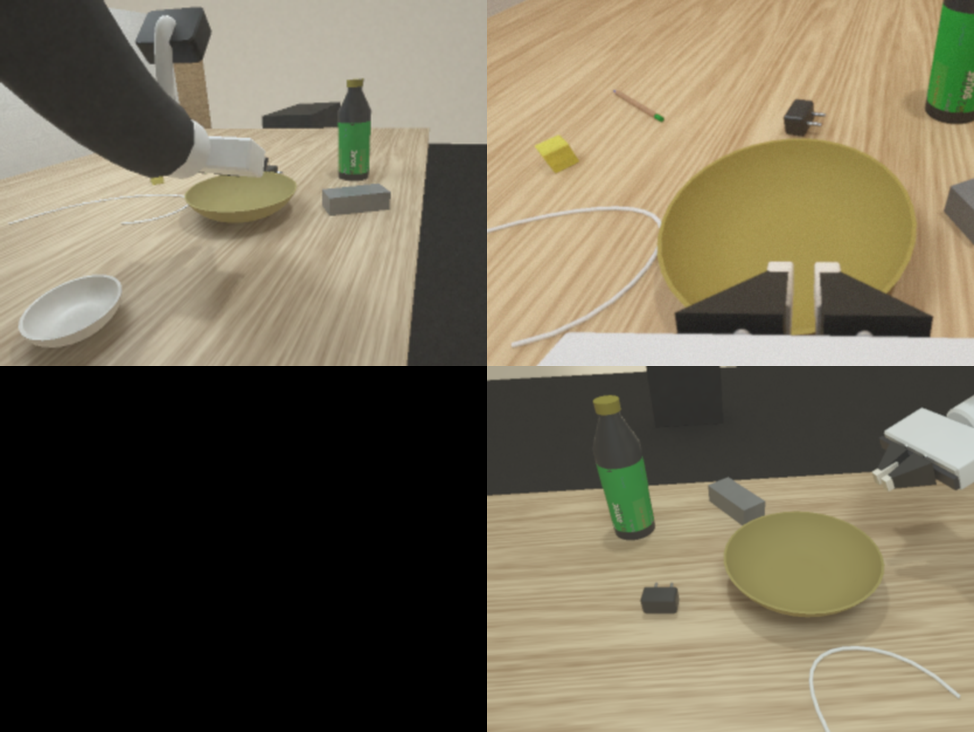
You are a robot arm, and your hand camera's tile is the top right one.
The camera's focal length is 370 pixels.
The z-distance from the camera to the bottle @ (973, 22) is 299mm.
From where the picture was taken, the cube @ (557, 154) is about 432mm away.
The bowl @ (786, 221) sits 313mm from the camera.
The charger @ (800, 117) and the bottle @ (973, 22) sit about 180mm from each other.
In the comparison between the pen @ (639, 105) and the charger @ (800, 117), the closer to the camera is the charger.
The actual distance between pixel (756, 1) and the pen @ (639, 105) is close to 409mm.
The real-world distance between the cube @ (557, 154) and pixel (701, 253) is approximately 221mm.
In the comparison between pixel (701, 253) and pixel (552, 147), the closer to the camera is pixel (701, 253).
